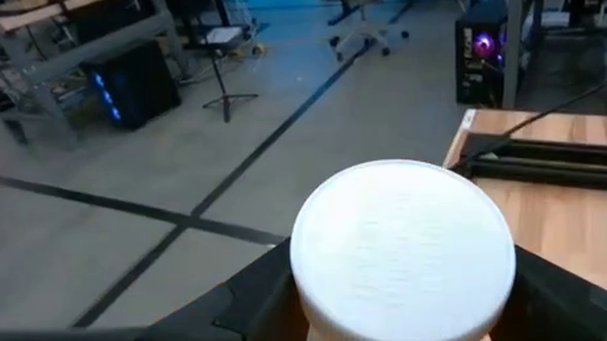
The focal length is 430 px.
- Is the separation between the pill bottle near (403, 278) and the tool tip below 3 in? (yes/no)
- yes
